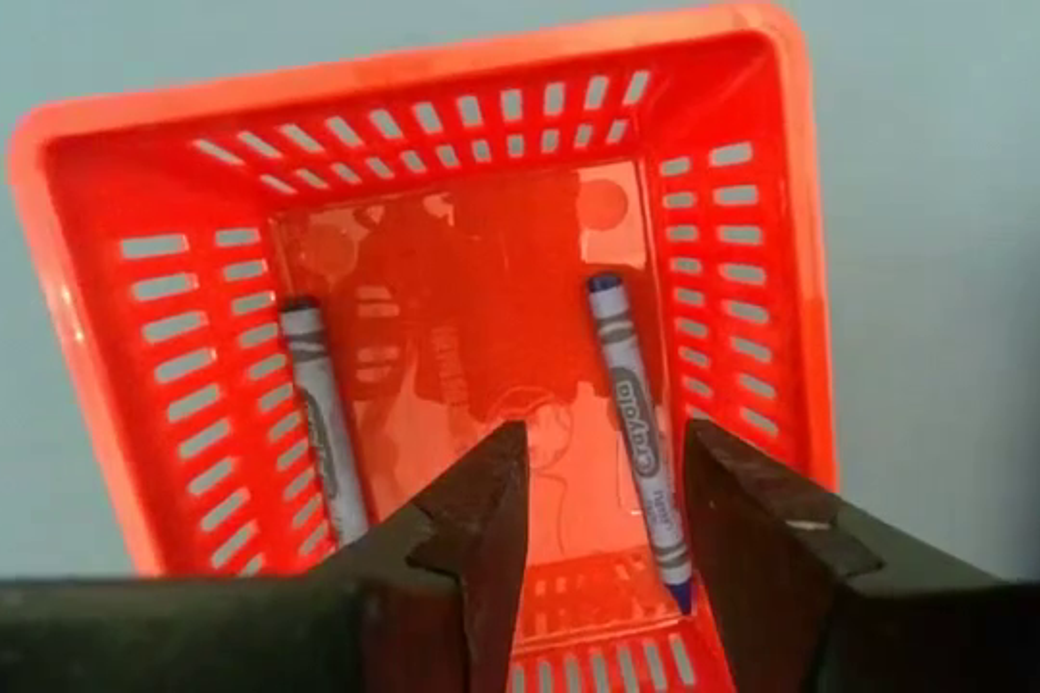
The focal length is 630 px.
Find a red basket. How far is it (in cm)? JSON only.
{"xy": [420, 183], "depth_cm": 13.9}
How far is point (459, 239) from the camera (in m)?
0.145
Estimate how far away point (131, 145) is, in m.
0.091
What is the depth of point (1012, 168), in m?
0.151
